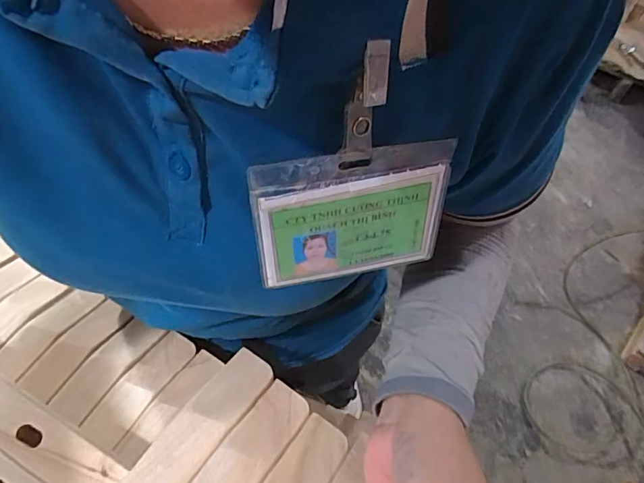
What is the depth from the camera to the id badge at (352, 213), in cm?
23.3
